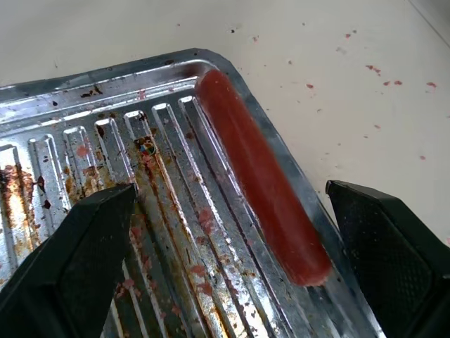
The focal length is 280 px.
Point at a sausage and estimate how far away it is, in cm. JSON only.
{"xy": [257, 179], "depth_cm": 10.8}
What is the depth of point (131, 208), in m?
0.10
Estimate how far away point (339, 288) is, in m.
0.10
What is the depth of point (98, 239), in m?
0.07
